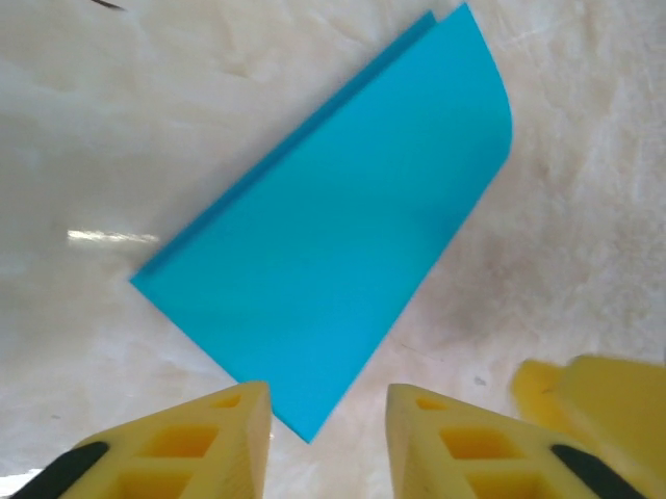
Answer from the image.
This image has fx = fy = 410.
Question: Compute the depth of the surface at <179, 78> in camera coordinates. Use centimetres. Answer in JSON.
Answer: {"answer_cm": 13.3}

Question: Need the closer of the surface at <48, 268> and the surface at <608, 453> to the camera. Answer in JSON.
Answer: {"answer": "surface at <608, 453>"}

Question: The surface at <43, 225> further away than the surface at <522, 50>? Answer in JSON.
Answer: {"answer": false}

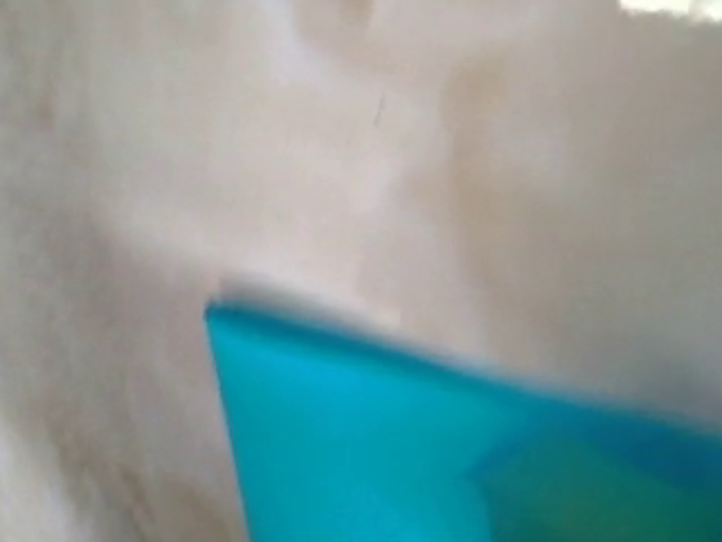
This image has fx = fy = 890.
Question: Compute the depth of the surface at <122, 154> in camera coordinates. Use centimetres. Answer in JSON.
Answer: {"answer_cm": 13.8}

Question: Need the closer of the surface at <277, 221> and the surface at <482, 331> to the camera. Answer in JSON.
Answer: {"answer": "surface at <482, 331>"}

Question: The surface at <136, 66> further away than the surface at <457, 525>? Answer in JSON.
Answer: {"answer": true}

